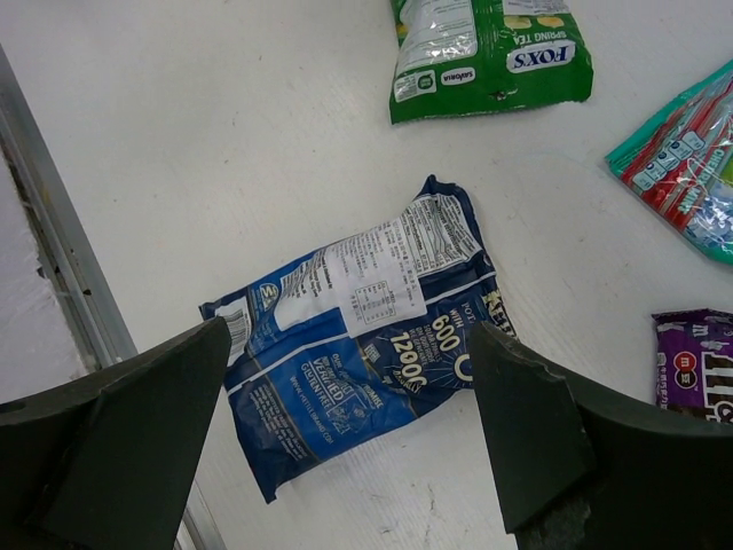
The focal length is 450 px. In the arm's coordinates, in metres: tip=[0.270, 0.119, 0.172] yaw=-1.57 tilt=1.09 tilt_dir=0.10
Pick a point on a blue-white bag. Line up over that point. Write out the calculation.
Blue-white bag: pixel (349, 348)
Spot straight below the gripper: (393, 349)
Gap right in the picture ≈ -0.026 m
Gap up in the picture ≈ 0.000 m
Picture right, in the arm's axes = (cos(yaw), sin(yaw)) = (cos(-1.57), sin(-1.57)) = (0.001, -1.000)
Picture up, in the arm's axes = (-sin(yaw), cos(yaw)) = (1.000, 0.001)
Move = gap right × picture right + gap up × picture up = -0.026 × (0.001, -1.000) + 0.000 × (1.000, 0.001) = (0.000, 0.026) m
Target = tip + move = (0.270, 0.119) + (0.000, 0.026) = (0.270, 0.145) m
Distance to move = √(0.000² + 0.026²) = 0.026 m
Lined up before the move (within 0.02 m)? 0.026 ≥ 0.02, so no
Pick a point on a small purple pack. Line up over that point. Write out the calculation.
Small purple pack: pixel (695, 338)
Spot straight below the gripper: (393, 349)
Gap right in the picture ≈ 0.170 m
Gap up in the picture ≈ 0.006 m
Picture right, in the arm's axes = (cos(yaw), sin(yaw)) = (cos(-1.57), sin(-1.57)) = (0.001, -1.000)
Picture up, in the arm's axes = (-sin(yaw), cos(yaw)) = (1.000, 0.001)
Move = gap right × picture right + gap up × picture up = 0.170 × (0.001, -1.000) + 0.006 × (1.000, 0.001) = (0.006, -0.170) m
Target = tip + move = (0.270, 0.119) + (0.006, -0.170) = (0.276, -0.051) m
Distance to move = √(0.006² + (-0.170)²) = 0.170 m
Lined up before the move (within 0.02 m)? 0.170 ≥ 0.02, so no
